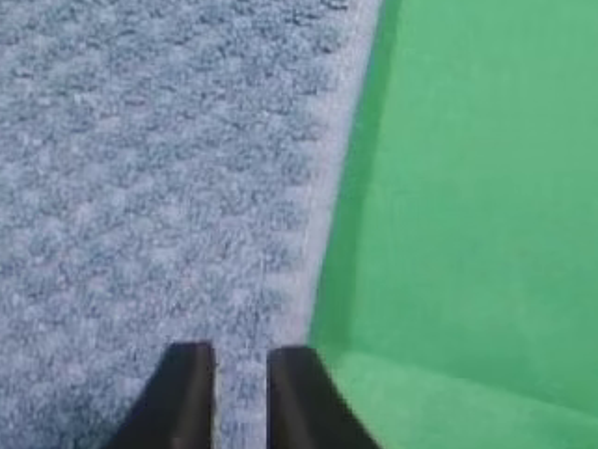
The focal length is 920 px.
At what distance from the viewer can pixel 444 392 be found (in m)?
0.195

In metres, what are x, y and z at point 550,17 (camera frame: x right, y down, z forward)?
(0.051, -0.042, 0.188)

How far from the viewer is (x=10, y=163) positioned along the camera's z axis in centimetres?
18.8

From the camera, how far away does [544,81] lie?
189 mm

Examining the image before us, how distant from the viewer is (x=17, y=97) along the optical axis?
0.187m

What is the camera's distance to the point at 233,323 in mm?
189

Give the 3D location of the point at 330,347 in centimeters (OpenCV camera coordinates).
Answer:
(0.6, 2.5, 19.4)

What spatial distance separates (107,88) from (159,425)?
0.350 feet

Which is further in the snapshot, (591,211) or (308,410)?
(591,211)

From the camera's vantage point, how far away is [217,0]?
7.31 inches

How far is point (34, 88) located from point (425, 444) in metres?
0.109

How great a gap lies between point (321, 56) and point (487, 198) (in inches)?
1.75

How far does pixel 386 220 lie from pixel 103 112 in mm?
63

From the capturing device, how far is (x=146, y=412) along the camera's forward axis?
9.9 cm

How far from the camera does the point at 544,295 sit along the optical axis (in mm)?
193

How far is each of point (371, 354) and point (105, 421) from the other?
0.184ft

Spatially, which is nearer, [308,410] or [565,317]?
[308,410]

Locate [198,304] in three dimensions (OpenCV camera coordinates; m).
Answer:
(-0.021, 0.016, 0.189)

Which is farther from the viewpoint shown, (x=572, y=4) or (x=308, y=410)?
(x=572, y=4)

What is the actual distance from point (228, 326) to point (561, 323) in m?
0.067

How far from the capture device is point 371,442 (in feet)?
0.309
